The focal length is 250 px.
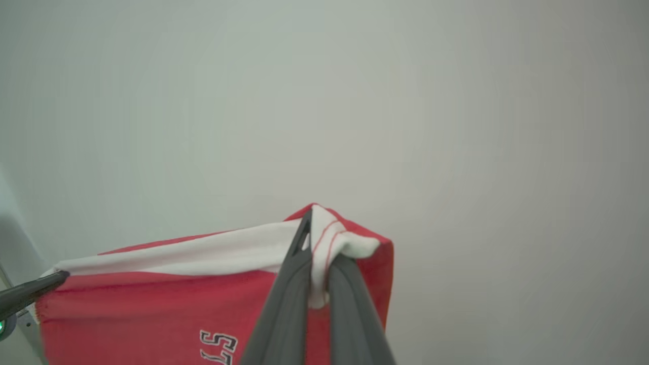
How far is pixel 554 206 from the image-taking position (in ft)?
0.919

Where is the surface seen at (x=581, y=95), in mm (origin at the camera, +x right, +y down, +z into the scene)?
(271, -111, 246)

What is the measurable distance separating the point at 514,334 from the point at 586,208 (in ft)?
0.634

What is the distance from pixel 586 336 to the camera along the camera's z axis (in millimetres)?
296

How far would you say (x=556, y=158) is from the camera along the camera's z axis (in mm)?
269

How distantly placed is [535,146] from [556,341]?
26.1 centimetres

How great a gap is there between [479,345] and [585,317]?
0.137 m

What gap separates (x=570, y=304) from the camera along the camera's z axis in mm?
296

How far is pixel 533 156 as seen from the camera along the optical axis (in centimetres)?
27.9

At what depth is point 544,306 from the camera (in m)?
0.310

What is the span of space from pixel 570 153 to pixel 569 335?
23.7 cm

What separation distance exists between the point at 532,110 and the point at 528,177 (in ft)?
0.248

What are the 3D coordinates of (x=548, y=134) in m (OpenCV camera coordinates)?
(0.252, -0.075, 0.267)

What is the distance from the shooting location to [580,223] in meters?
0.272

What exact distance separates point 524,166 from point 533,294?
0.555 feet

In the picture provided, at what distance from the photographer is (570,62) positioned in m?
0.243

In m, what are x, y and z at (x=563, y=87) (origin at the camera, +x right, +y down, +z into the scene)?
(0.256, -0.121, 0.251)

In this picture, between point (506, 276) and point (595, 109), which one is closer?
point (595, 109)

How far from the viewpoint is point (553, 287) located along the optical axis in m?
0.300
